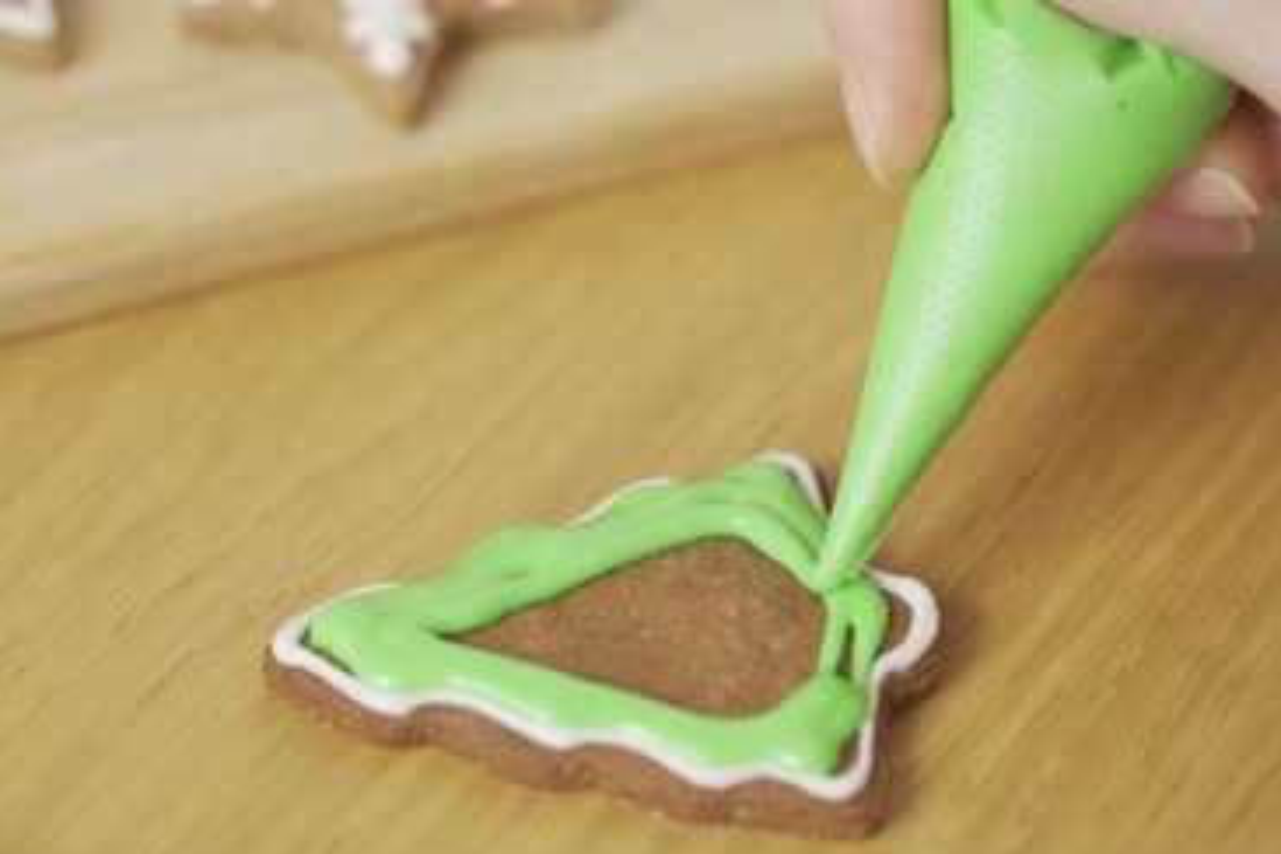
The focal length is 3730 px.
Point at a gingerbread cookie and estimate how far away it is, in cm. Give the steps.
Position in the image: (638, 659)
Opposite edges: (274, 652), (925, 659)
Size in pixels = sqrt((925 - 274)**2 + (659 - 652)**2) = 651 px
Real size ~ 8.0 cm
Distance = focal length * real size / size in pixels = 3730 * 8.0 / 651 = 45.8 cm
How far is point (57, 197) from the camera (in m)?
0.518
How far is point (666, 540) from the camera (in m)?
0.470
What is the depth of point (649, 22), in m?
0.543
